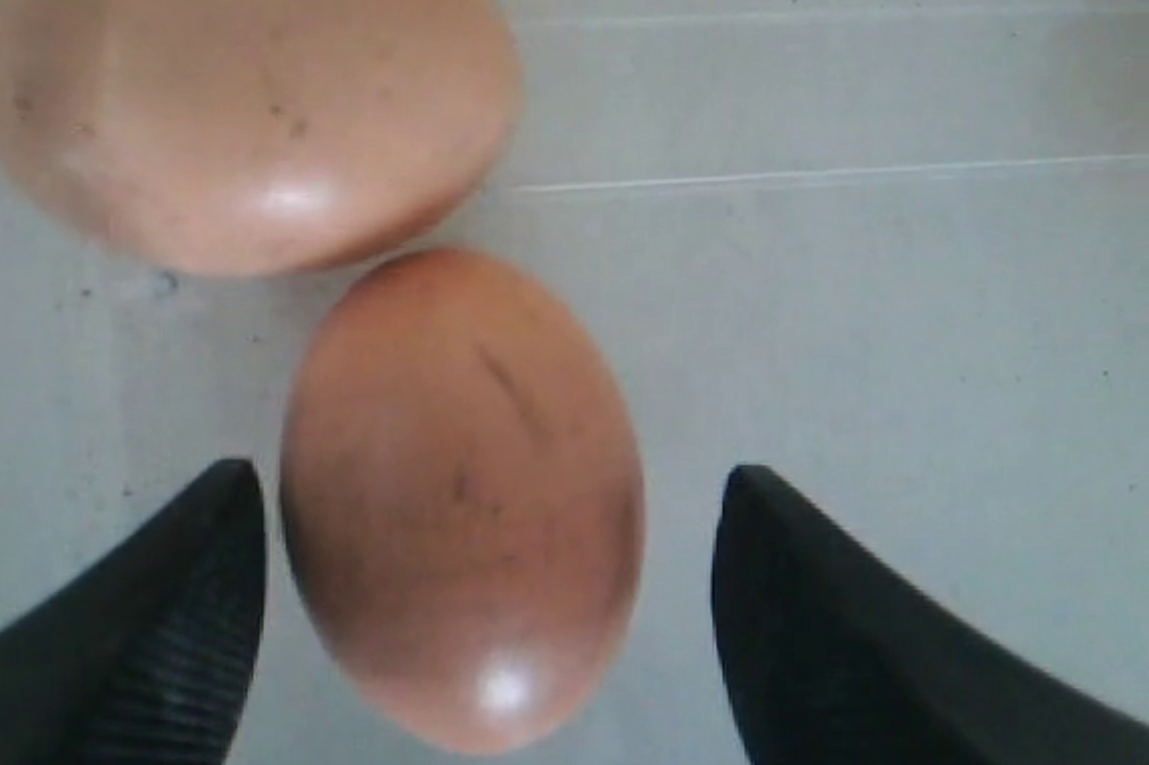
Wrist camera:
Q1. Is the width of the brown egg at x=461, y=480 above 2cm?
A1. yes

